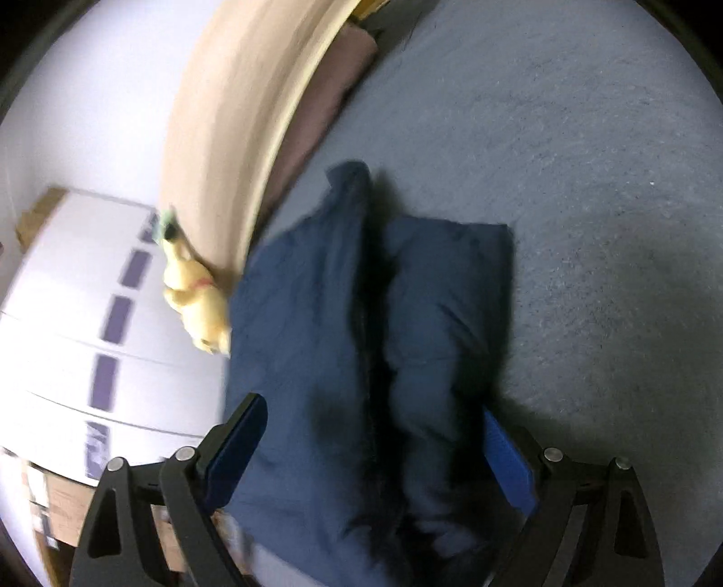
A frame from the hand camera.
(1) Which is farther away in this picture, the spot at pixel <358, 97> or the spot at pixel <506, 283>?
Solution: The farther one is the spot at pixel <358, 97>.
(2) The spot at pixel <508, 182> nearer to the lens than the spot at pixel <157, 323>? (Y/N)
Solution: Y
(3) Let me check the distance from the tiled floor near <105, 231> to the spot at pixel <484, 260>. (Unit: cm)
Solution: I can't see the tiled floor here.
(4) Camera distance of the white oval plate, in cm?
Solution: I don't see the white oval plate anywhere in the frame.
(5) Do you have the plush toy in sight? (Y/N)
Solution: Y
